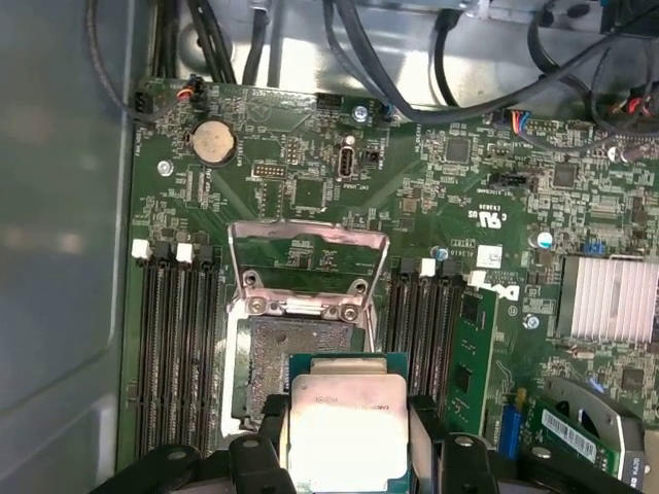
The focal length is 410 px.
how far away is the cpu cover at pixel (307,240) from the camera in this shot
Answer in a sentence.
Relative to the camera, the cpu cover at pixel (307,240) sits at a depth of 20.9cm.
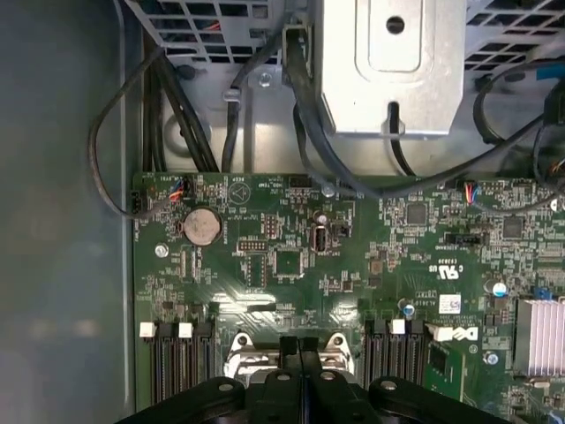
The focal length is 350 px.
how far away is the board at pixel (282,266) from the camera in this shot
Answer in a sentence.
Relative to the camera, the board at pixel (282,266) sits at a depth of 20.3cm.
